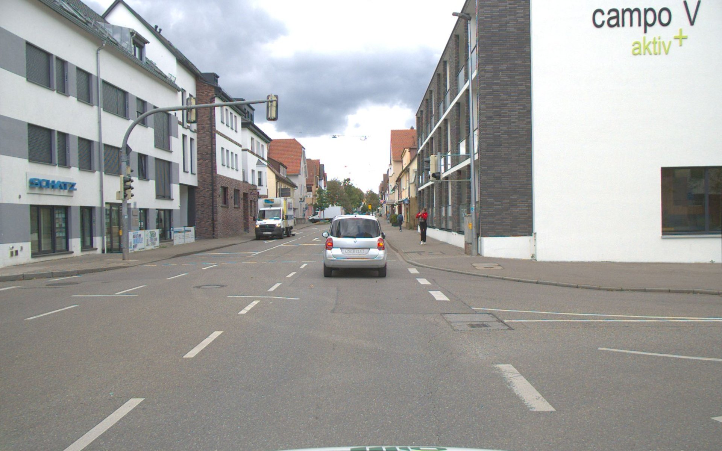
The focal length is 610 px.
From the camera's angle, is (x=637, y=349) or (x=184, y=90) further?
(x=184, y=90)

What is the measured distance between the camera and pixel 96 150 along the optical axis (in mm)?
26709

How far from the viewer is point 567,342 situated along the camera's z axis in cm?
733

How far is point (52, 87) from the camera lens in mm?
23289

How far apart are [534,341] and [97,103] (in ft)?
81.2

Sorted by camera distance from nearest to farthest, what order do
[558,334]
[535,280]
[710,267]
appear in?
1. [558,334]
2. [535,280]
3. [710,267]

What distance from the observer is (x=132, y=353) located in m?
6.83

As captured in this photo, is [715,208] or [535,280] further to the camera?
[715,208]

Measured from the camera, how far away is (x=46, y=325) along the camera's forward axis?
9008 millimetres

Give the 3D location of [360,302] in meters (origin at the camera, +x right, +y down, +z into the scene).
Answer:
(-0.12, 1.36, 10.77)

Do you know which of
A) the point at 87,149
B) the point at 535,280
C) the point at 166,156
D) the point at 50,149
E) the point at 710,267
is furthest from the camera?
the point at 166,156

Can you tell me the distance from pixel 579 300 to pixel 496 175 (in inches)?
394

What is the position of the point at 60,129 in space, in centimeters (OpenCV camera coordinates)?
(-1192, -344, 2365)

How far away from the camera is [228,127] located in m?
46.4

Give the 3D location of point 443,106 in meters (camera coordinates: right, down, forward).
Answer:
(4.05, -5.81, 32.03)

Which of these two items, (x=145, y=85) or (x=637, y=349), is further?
(x=145, y=85)

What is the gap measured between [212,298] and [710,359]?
8375mm

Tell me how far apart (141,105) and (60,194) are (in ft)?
33.4

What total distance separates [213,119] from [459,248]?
23.9m

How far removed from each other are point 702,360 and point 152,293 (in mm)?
10115

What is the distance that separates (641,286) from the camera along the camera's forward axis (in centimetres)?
1424

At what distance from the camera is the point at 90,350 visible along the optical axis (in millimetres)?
7073

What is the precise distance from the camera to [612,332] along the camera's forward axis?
26.3ft
